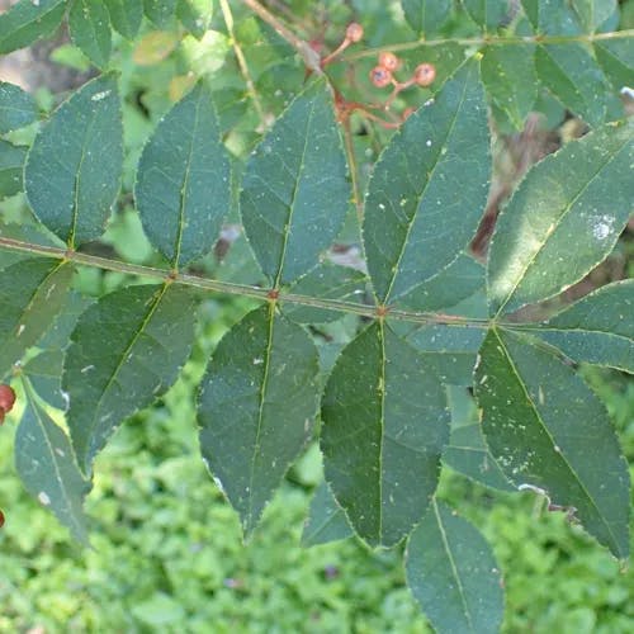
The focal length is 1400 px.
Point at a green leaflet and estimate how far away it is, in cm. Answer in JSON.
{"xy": [429, 188], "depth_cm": 22.0}
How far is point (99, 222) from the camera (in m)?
0.231
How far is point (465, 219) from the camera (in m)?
0.221
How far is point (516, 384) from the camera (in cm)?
21.8
